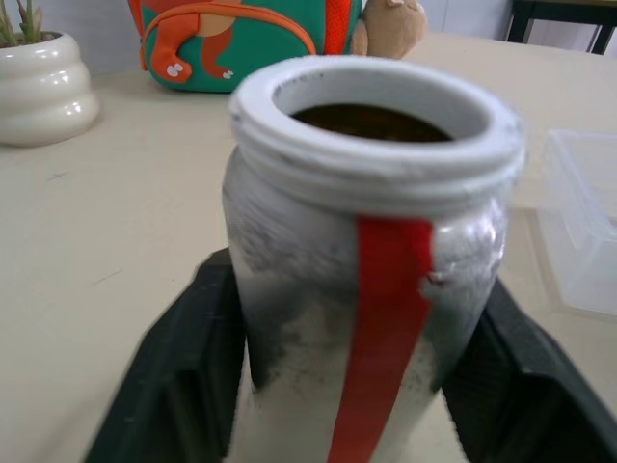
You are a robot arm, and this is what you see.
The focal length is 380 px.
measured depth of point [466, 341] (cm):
6
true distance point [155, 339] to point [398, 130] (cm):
6
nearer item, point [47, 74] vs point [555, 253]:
point [555, 253]
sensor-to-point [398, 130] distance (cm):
7
